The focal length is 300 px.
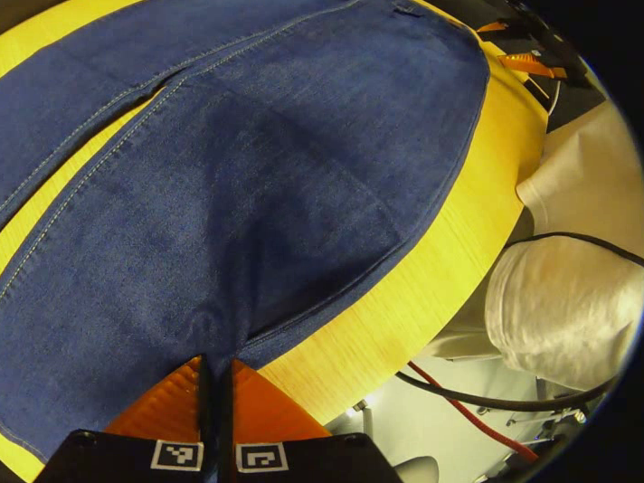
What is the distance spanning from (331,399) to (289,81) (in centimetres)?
21.4

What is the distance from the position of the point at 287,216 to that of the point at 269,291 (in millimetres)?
42

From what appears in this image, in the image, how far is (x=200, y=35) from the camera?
0.548 ft

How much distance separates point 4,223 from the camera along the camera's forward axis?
101 mm

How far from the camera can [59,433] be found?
0.077 metres

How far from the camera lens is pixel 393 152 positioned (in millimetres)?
167

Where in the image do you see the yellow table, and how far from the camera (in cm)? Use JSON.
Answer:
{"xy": [421, 281], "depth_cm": 15.8}

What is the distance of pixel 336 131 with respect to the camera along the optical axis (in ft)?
0.528

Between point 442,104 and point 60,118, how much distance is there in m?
0.290

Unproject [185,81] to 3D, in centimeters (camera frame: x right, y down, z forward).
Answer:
(-7.6, -12.0, 14.6)

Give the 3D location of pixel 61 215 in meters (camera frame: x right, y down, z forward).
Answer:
(-0.139, -0.019, 0.110)

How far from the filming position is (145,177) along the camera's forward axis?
0.416 feet

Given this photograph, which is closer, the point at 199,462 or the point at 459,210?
the point at 199,462

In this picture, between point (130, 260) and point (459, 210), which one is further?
point (459, 210)

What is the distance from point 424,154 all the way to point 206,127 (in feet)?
0.443

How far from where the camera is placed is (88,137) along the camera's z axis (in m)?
0.128

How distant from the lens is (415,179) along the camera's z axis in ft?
0.549
